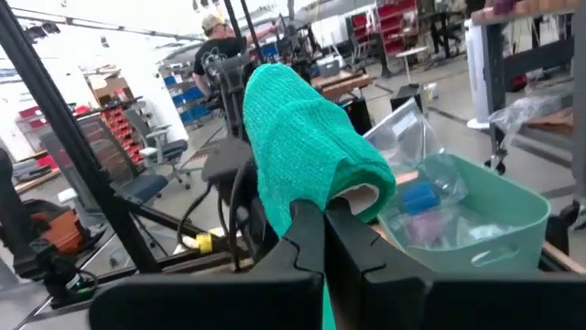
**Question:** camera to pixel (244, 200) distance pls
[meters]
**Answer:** Looks like 0.322 m.

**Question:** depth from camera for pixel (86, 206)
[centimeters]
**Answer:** Its depth is about 206.9 cm.

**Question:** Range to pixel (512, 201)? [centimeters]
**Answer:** About 43.9 cm.

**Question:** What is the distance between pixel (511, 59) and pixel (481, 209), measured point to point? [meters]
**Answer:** They're about 1.740 m apart.

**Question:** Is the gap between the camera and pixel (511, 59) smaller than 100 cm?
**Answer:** no

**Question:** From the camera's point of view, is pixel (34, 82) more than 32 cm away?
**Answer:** yes

